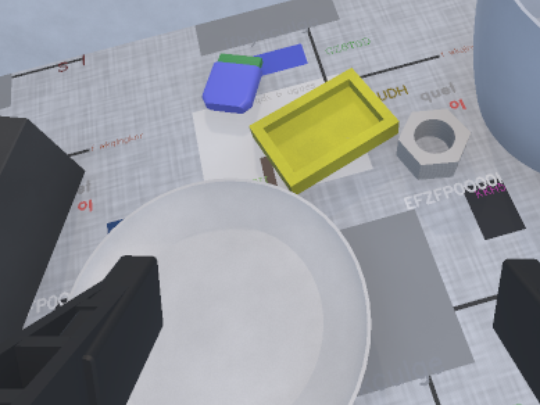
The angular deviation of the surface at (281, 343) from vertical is 90°.
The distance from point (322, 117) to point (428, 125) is 0.070 m.
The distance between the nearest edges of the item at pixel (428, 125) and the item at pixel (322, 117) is 0.005 m.
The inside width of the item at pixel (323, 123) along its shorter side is 0.040 m.
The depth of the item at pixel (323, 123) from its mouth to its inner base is 0.008 m.
